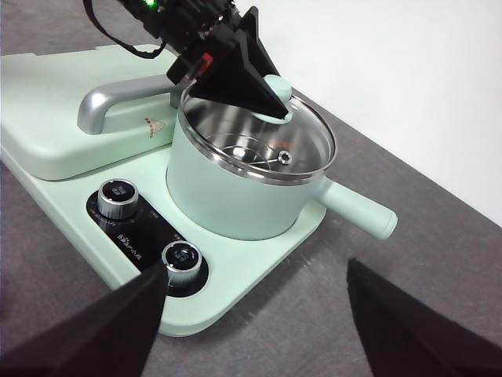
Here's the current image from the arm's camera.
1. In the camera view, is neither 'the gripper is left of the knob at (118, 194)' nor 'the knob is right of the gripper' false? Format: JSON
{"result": "no"}
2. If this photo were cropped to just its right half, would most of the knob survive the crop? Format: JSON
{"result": "no"}
